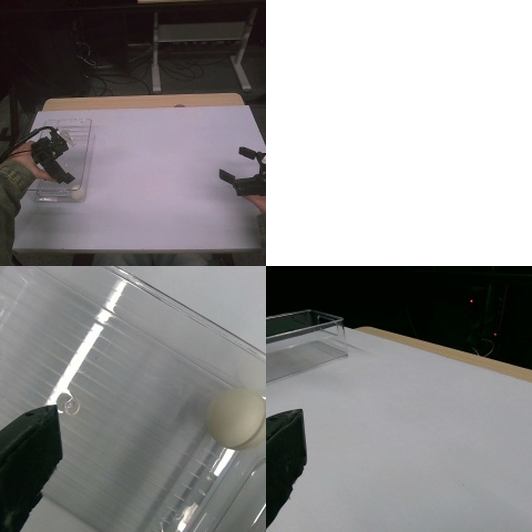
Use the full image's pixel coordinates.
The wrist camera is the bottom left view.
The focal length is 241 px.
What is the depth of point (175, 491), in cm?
17.9
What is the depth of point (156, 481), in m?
0.18
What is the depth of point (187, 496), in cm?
17.9
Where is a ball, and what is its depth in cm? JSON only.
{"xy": [237, 418], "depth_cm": 13.5}
